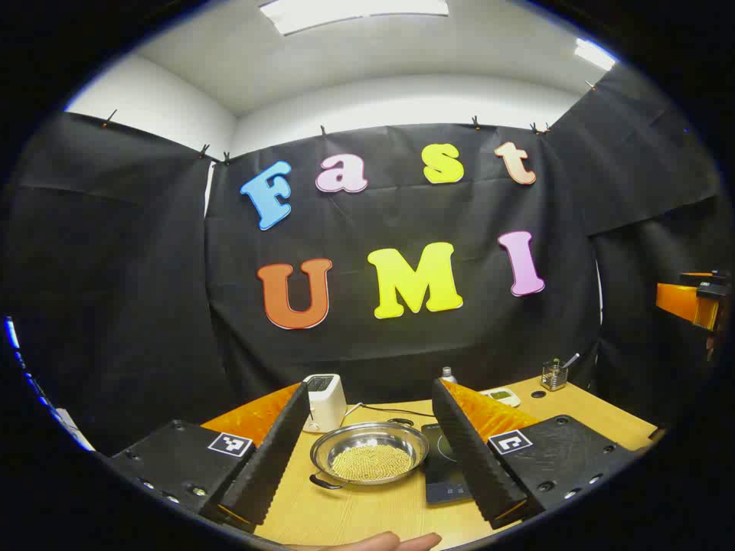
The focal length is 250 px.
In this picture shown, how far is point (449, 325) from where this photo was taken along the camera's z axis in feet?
2.881

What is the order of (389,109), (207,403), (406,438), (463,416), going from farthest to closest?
(389,109) → (207,403) → (406,438) → (463,416)

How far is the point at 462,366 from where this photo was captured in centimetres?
84.0

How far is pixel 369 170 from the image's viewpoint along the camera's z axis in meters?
1.016

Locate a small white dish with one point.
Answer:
[504,395]

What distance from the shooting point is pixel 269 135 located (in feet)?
4.295

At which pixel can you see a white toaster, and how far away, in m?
(325, 400), 0.569 m

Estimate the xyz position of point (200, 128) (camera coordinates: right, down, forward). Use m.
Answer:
(-1.193, -1.184, 1.121)

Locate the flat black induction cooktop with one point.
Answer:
(443, 466)

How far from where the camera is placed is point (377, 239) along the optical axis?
966 mm

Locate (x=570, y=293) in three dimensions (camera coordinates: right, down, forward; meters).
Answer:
(0.834, 0.080, 0.750)

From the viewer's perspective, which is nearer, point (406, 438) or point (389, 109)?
point (406, 438)

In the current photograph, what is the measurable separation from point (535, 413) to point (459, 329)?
1.559 feet

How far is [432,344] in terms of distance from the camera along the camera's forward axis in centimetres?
87.3

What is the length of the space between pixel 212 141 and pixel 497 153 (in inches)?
72.90

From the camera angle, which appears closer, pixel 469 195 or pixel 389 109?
pixel 469 195

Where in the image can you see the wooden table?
(362, 513)

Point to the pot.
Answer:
(369, 453)

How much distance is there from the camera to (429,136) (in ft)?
3.397

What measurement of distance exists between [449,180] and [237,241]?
1.006 m

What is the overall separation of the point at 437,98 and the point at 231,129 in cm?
157.3

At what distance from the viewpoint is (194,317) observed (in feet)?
2.649
